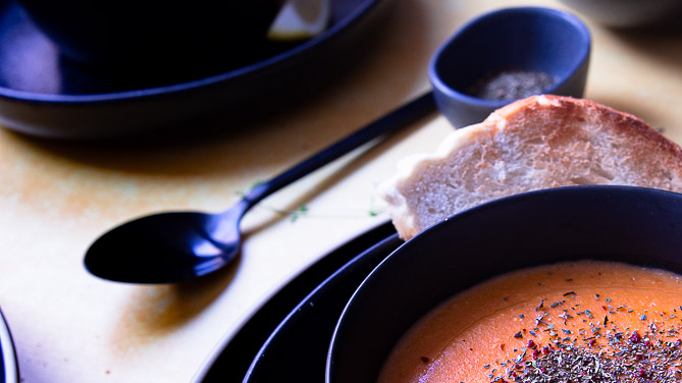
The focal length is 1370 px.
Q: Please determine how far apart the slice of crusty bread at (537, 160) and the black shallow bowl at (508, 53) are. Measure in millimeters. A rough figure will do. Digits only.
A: 134
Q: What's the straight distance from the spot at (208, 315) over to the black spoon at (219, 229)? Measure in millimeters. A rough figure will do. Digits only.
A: 40
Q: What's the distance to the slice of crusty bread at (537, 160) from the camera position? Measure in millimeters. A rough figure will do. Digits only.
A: 445
